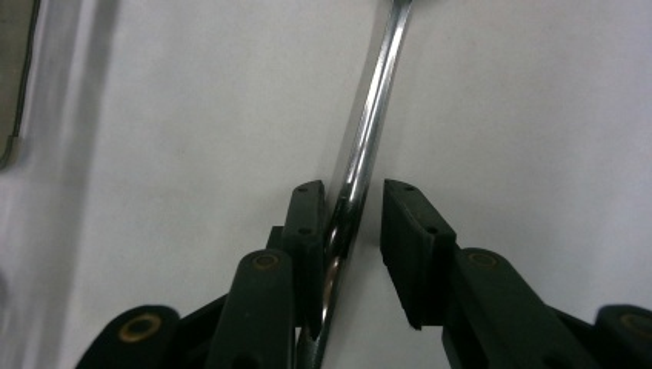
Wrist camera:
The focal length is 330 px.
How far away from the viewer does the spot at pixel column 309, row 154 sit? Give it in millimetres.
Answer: ~110 mm.
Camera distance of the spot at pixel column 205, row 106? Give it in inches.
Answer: ~4 in.
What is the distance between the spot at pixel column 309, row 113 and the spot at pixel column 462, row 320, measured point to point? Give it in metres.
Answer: ~0.07 m.
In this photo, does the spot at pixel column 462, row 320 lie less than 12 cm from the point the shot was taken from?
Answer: Yes.
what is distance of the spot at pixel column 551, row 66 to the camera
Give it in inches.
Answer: ~4 in.
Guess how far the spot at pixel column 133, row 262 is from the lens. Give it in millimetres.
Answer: ~113 mm.
